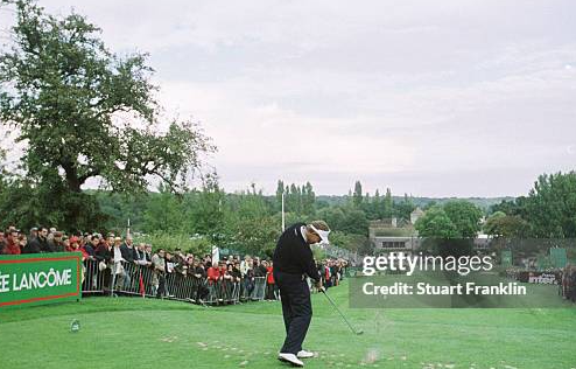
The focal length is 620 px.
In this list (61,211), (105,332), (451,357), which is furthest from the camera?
(61,211)

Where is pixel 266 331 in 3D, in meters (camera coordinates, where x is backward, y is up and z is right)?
(-13.40, -3.17, -0.47)

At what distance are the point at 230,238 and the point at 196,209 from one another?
5.83 metres

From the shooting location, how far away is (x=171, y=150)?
1626 inches

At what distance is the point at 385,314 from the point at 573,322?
24.5 feet

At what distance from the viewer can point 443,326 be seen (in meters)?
15.7

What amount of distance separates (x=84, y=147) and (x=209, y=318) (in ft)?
85.8

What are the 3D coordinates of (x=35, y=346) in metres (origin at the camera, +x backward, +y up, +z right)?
(-10.81, -2.83, -4.42)

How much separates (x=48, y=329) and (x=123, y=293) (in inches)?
401

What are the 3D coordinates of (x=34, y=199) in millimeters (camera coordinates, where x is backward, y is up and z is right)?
(-38775, -915, -15854)

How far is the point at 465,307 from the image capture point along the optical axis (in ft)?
101

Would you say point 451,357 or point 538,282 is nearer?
point 451,357

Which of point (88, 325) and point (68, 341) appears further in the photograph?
point (88, 325)

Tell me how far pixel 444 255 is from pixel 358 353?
18.1 meters

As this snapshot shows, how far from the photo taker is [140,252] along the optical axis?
80.2 feet

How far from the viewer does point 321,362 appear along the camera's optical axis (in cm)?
962

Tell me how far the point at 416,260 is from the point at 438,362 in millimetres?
17153

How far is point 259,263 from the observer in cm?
3572

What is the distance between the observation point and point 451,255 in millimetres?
27311

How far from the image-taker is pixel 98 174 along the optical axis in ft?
132

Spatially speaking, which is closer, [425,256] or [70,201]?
[425,256]

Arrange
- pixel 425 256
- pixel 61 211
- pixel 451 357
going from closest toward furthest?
pixel 451 357, pixel 425 256, pixel 61 211

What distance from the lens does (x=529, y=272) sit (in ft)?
97.8
